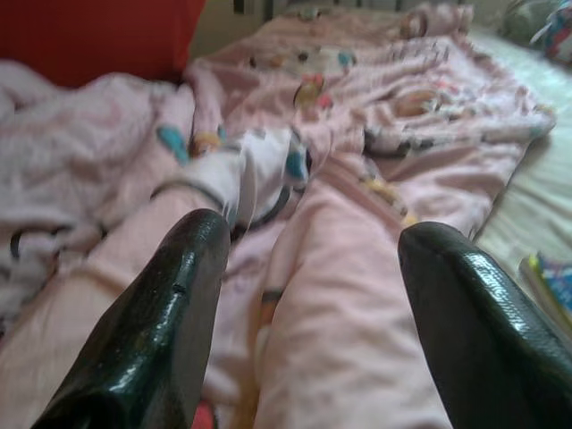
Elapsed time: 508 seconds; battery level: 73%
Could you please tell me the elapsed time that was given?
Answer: 508 seconds
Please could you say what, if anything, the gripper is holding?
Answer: The gripper fingers are apart and do not appear to be holding anything.
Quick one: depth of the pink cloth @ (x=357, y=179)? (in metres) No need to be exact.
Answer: About 0.33 m.
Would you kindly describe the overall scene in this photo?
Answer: A rumpled pink fabric with a cartoon-like print is spread over a paler surface, with a red object behind it at the upper left. Two dark, shiny gripper fingers reach in from the bottom of the view. Part of a multicoloured item is visible at the right edge.
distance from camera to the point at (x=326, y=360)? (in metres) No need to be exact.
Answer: Close to 0.19 m.
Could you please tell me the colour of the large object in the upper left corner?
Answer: Red
